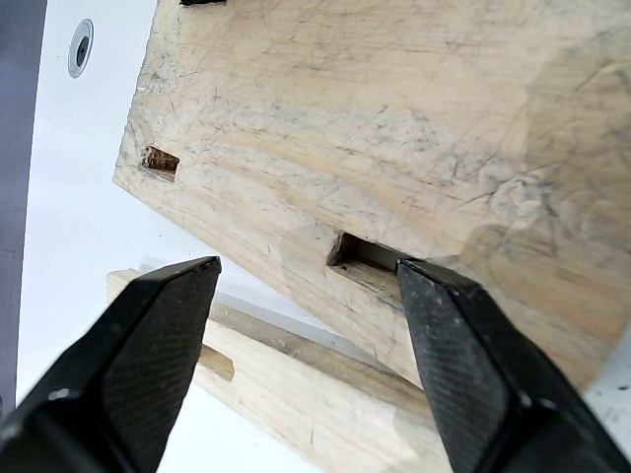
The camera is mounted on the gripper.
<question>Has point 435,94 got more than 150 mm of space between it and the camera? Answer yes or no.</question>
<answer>No</answer>
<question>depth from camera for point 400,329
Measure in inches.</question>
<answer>3.7 in.</answer>
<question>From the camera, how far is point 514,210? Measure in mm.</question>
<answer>I'd say 81 mm.</answer>
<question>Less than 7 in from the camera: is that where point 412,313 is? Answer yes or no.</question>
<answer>Yes</answer>
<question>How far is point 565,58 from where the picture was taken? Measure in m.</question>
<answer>Approximately 0.078 m.</answer>
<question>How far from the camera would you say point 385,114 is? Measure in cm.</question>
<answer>Estimated at 10.3 cm.</answer>
